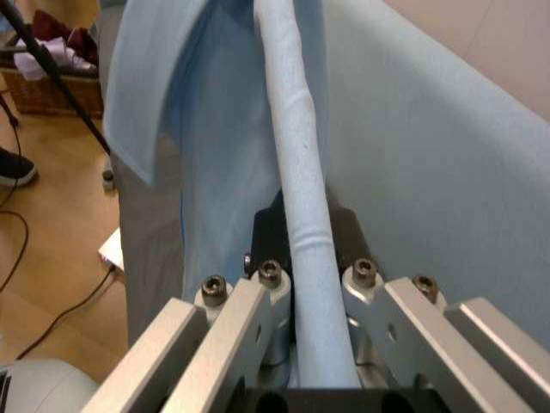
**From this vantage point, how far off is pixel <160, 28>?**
Around 14.4cm.

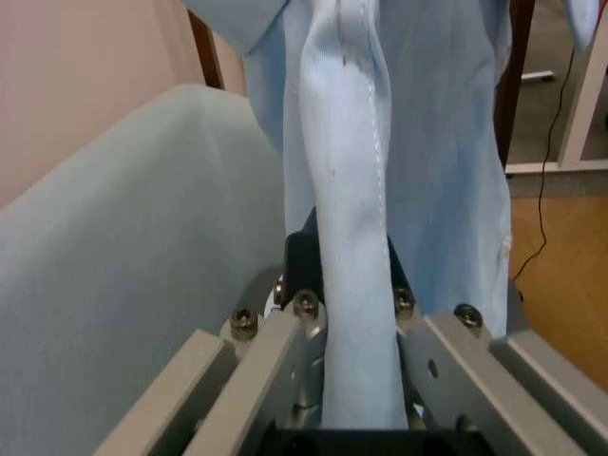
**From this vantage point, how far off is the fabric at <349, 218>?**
Around 10.0cm.

